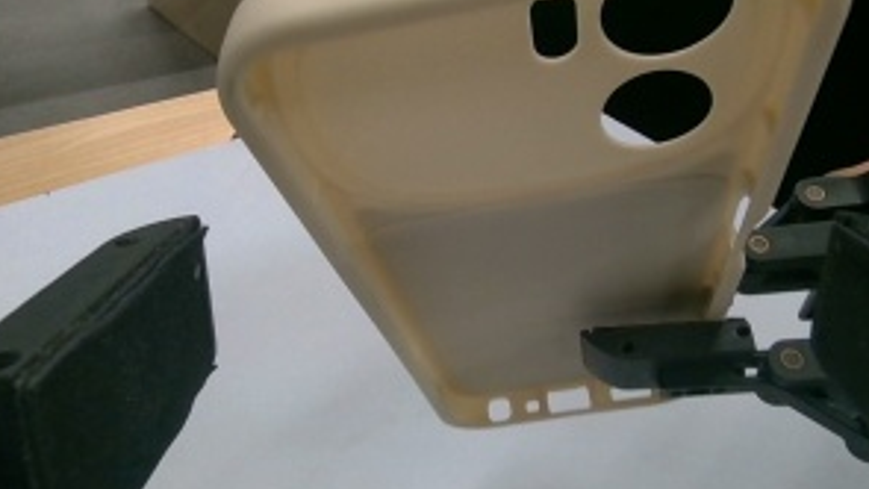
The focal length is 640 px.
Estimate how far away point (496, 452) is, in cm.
27.1
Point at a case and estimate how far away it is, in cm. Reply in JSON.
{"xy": [437, 60], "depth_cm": 9.3}
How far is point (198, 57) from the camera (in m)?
1.779
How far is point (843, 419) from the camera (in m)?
0.143
